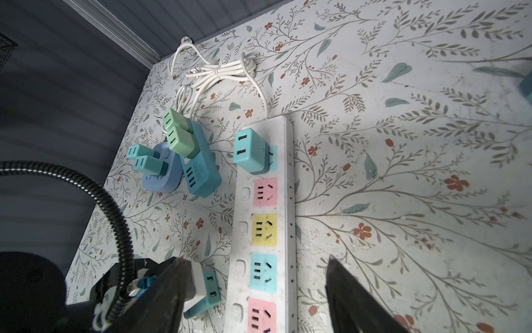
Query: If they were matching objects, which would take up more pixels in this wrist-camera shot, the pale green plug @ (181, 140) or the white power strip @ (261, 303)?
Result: The white power strip
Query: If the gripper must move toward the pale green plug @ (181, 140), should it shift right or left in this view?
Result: Left
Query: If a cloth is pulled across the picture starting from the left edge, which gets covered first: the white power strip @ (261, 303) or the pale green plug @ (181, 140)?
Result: The pale green plug
